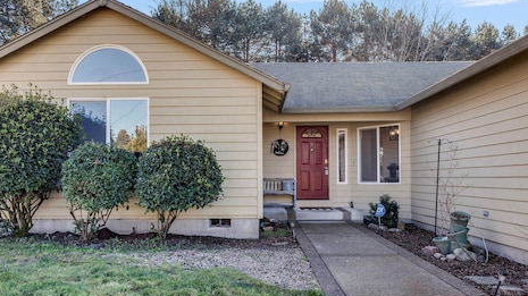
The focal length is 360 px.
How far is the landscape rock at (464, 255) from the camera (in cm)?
548.8
